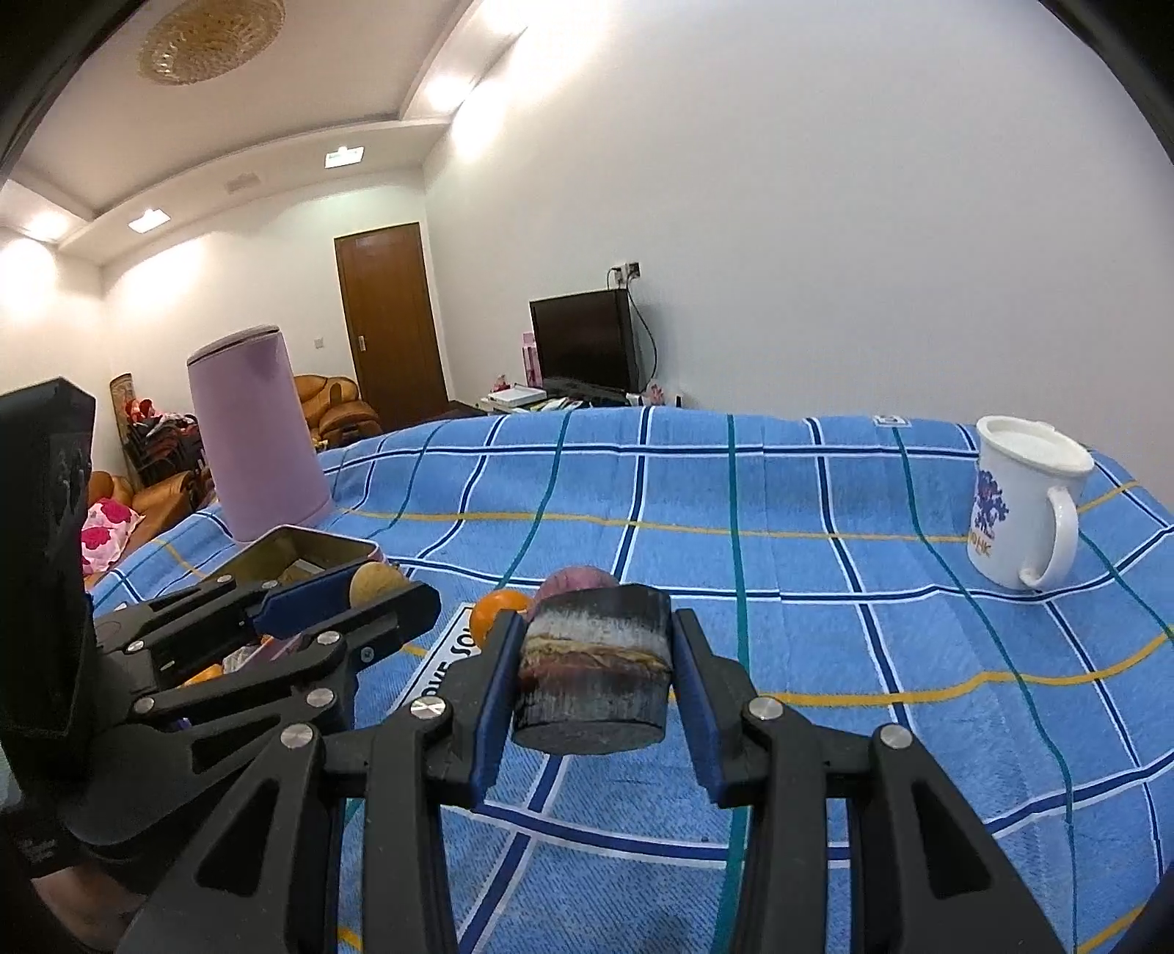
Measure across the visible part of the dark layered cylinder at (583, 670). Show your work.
Actual span: about 3.4 cm
Opposite edges: (519, 670), (671, 670)
Apparent span = 671 - 519 = 152 px
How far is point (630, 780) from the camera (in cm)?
15.8
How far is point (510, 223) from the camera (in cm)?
237.6
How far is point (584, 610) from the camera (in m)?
0.101
